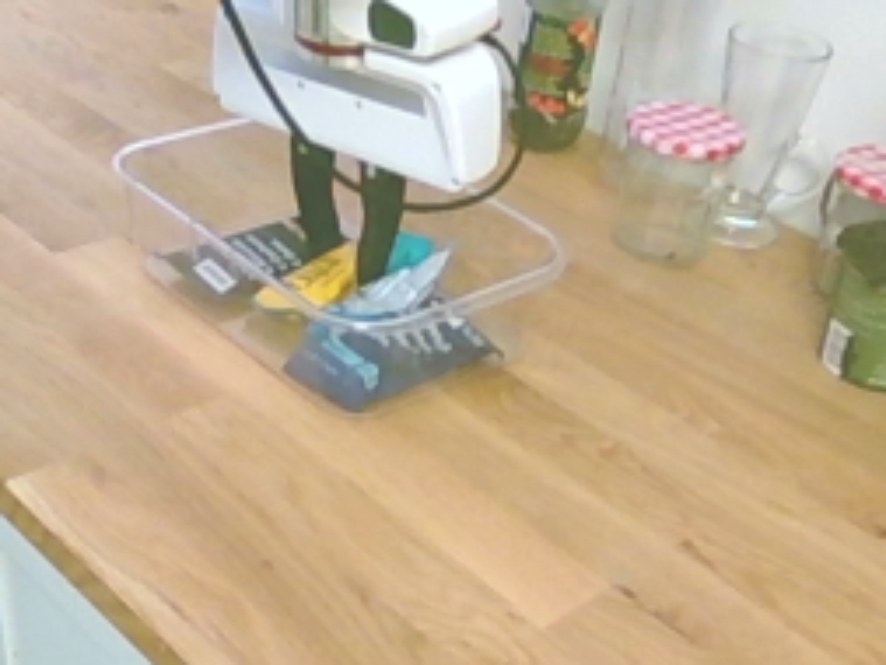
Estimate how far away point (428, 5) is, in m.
0.725
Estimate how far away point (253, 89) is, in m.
0.837
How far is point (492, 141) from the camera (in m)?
0.772
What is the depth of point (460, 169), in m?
0.761
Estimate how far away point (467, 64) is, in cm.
74.3
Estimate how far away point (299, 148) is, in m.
0.847
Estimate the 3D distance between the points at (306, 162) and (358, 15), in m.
0.132
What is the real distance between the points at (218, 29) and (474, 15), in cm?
18.1
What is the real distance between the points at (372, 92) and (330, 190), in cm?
9.4
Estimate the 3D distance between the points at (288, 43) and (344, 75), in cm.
4.4
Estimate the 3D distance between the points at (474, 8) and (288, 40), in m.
0.123
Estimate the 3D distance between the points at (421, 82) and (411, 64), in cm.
1.3
